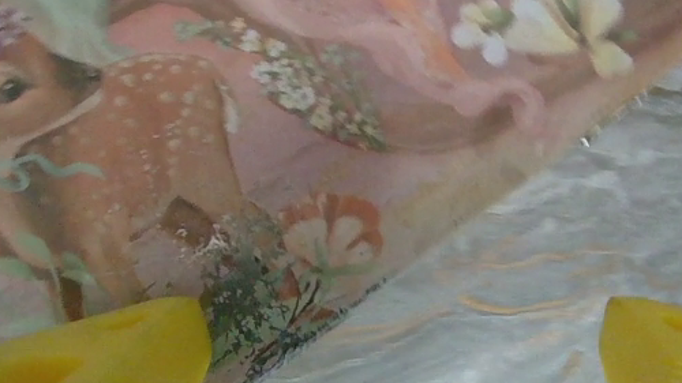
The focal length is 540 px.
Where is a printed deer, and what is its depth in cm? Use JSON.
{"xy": [150, 119], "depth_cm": 9.3}
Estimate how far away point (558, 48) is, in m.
0.107
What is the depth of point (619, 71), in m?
0.109
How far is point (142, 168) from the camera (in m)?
0.093
